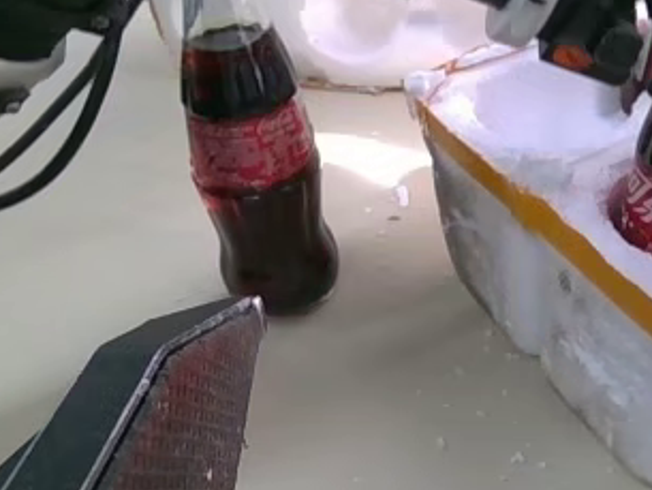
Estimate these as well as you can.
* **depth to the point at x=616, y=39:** 0.242 m
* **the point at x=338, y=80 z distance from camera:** 0.553 m
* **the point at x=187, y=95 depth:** 0.347 m
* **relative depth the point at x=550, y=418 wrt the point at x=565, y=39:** 0.087 m
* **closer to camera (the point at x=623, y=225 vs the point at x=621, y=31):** the point at x=621, y=31
